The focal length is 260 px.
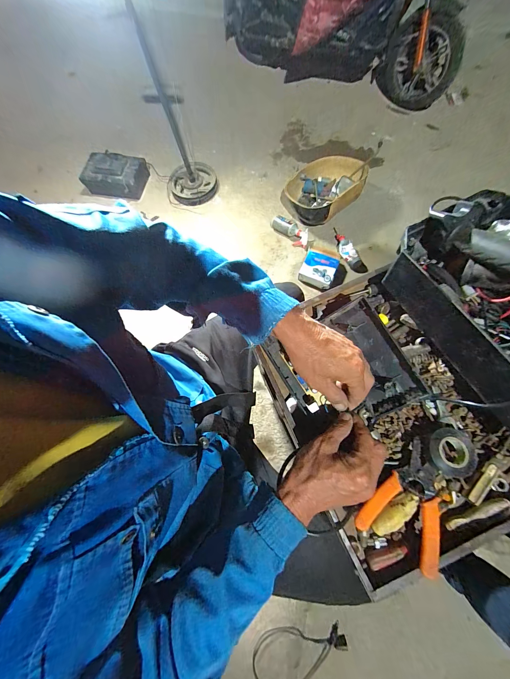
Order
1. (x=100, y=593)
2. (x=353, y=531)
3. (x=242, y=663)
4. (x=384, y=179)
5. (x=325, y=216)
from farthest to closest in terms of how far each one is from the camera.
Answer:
(x=384, y=179)
(x=325, y=216)
(x=242, y=663)
(x=353, y=531)
(x=100, y=593)

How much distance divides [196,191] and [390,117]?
47.66 inches

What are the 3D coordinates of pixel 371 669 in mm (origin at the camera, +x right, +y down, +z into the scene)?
(373, 1058, 831)

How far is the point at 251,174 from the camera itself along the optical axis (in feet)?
5.029

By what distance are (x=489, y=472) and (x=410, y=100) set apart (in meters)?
2.081

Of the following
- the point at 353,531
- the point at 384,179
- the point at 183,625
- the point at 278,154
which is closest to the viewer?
the point at 183,625

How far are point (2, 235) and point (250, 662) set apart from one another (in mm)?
1303

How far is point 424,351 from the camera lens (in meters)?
0.408

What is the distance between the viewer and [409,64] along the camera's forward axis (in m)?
1.475

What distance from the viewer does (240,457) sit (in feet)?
1.687

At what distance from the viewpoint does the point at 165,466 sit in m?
0.282

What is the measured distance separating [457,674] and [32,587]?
1285 mm

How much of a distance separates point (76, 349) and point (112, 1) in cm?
241.0

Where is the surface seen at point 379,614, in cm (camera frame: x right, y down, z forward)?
(40.7, 89.9, 84.6)

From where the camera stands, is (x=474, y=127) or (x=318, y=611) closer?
(x=318, y=611)

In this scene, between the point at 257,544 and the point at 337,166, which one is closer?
the point at 257,544

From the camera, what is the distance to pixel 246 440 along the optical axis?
546 millimetres

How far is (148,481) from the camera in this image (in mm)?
258

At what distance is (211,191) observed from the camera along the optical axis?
1425mm

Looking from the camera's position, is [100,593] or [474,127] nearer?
[100,593]

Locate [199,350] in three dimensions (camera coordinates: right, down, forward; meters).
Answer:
(-0.125, 0.025, 0.580)

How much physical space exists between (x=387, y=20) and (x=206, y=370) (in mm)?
2125

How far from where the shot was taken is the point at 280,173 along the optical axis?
150.1 centimetres
